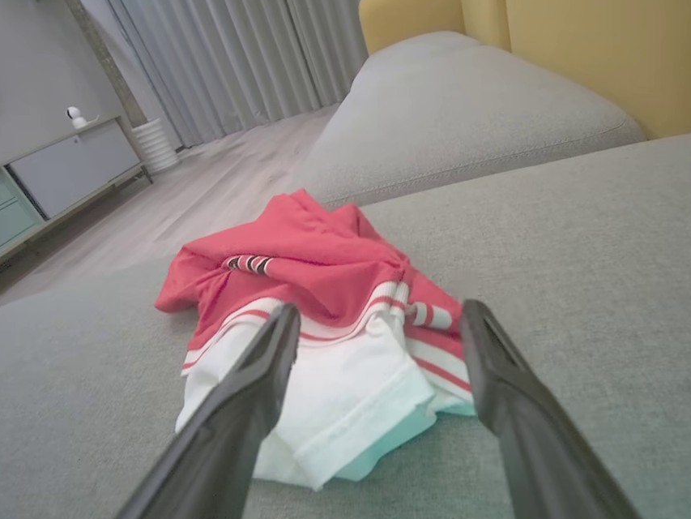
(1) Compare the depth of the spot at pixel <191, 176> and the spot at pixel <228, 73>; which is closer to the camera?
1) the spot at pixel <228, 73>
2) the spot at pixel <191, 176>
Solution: 2) the spot at pixel <191, 176>
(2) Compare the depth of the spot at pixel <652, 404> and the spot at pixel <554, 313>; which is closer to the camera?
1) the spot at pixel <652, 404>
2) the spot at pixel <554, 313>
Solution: 1) the spot at pixel <652, 404>
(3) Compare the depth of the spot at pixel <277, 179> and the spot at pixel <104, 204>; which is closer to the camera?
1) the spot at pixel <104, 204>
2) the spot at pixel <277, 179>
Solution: 2) the spot at pixel <277, 179>
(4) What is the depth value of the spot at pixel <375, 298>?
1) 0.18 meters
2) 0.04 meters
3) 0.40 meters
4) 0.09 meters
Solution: 1) 0.18 meters
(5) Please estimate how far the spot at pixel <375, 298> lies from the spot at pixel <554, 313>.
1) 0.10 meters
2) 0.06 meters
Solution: 1) 0.10 meters
